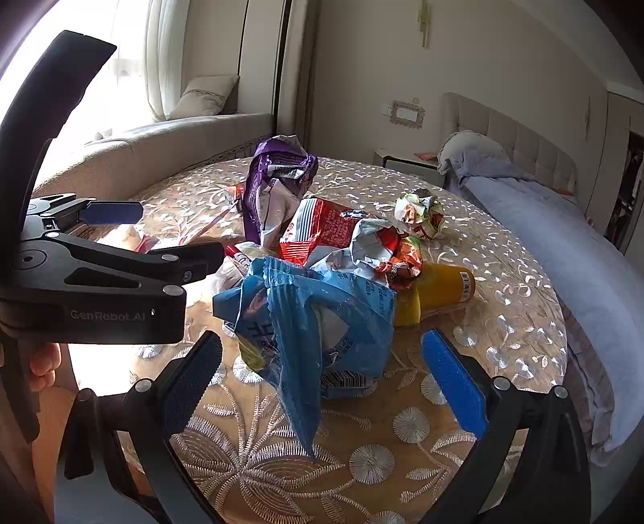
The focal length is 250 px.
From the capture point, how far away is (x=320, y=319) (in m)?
0.087

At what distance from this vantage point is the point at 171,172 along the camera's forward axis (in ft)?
1.583

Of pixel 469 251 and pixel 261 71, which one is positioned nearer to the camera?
pixel 469 251

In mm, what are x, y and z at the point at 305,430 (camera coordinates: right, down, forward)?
(-7, 69, 87)

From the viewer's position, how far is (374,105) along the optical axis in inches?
62.12

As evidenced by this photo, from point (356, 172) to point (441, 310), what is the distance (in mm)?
466

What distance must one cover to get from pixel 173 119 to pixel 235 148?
75.6 centimetres

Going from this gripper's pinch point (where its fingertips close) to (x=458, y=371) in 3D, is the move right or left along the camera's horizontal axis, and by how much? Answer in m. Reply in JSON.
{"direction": "right", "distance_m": 0.050}

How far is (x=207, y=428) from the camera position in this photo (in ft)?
0.341

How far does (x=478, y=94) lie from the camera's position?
1.386 meters

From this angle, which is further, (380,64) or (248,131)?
(380,64)

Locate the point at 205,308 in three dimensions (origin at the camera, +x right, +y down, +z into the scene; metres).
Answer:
(-0.092, 0.034, 0.180)

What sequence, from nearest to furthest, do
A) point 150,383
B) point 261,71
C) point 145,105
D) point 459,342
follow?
point 150,383
point 459,342
point 145,105
point 261,71

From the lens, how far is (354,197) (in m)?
0.418

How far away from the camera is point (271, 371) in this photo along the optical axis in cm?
11.1

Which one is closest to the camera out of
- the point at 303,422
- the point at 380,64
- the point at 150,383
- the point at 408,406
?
the point at 150,383

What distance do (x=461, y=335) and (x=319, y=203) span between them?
0.157 m

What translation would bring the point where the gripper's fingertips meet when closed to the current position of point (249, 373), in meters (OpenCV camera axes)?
(-0.046, 0.031, 0.012)

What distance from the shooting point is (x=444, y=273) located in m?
0.181

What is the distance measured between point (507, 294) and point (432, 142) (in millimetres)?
1924

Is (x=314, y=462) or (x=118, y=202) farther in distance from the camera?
(x=118, y=202)

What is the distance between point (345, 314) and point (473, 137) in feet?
6.258

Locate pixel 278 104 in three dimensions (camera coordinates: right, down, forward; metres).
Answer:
(-0.255, -0.959, 1.245)

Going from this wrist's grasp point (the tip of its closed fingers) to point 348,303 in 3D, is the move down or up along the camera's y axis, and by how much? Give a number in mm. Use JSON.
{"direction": "up", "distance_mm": 21}

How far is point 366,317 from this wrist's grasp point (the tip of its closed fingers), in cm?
3.5

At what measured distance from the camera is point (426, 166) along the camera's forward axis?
4.820 ft

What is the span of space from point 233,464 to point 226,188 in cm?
40.2
